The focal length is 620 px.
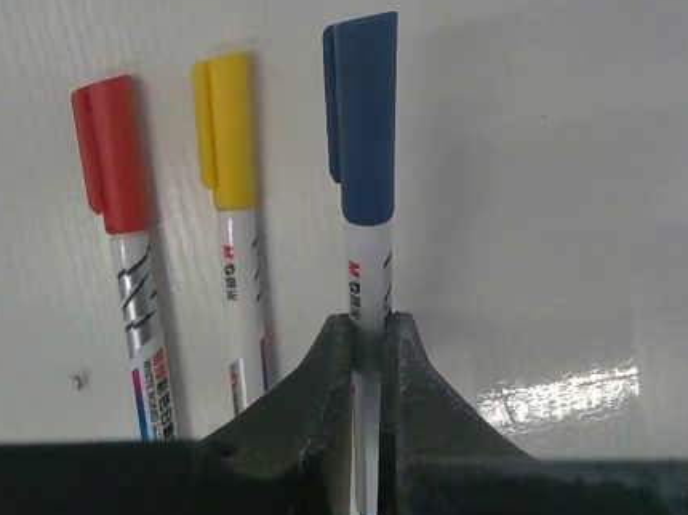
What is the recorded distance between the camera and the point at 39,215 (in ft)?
0.592

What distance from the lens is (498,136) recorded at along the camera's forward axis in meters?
0.167

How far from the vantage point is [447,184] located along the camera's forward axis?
0.170 metres

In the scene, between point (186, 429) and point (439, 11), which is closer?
point (439, 11)

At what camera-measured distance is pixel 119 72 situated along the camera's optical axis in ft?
0.565

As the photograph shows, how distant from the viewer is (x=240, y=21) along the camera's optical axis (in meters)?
0.167

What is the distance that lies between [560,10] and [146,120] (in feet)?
0.383

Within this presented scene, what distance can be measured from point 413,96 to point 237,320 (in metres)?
0.078

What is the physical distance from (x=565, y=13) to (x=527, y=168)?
4.3cm

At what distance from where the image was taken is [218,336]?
182 mm

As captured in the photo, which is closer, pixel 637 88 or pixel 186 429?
pixel 637 88

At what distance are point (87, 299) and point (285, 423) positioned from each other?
0.116 meters

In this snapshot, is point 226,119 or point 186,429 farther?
point 186,429

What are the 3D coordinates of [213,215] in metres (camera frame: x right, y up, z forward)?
(-0.036, 0.012, 0.176)

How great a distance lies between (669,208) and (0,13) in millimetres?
191

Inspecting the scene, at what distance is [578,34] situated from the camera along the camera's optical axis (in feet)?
0.526

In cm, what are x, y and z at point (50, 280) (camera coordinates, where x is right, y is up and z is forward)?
(-8.2, -0.6, 18.3)

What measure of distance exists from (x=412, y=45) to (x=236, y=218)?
0.066 m

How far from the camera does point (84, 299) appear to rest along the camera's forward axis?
183 millimetres

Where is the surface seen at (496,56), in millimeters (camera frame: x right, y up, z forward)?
(41, 55, 163)

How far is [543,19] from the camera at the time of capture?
161 millimetres
